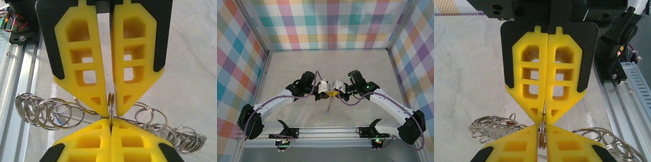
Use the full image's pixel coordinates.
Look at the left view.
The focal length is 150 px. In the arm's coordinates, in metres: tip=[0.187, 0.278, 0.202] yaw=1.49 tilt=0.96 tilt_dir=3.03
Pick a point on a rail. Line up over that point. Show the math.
Rail: at (11, 74)
Going straight down, the gripper lands at: (106, 143)
Error right in the picture ≈ -0.208 m
Error up in the picture ≈ 0.136 m
Picture right, in the arm's axes = (cos(yaw), sin(yaw)) = (cos(1.49), sin(1.49)) = (0.081, 0.997)
Picture up, in the arm's axes = (-sin(yaw), cos(yaw)) = (-0.997, 0.081)
Move = error right × picture right + error up × picture up = -0.208 × (0.081, 0.997) + 0.136 × (-0.997, 0.081) = (-0.152, -0.196) m
New position = tip + move = (0.187, 0.278) + (-0.152, -0.196) = (0.035, 0.082) m
Length of the move = √((-0.152)² + (-0.196)²) = 0.248 m
Already lined up (within 0.02 m)? 0.248 ≥ 0.02, so no
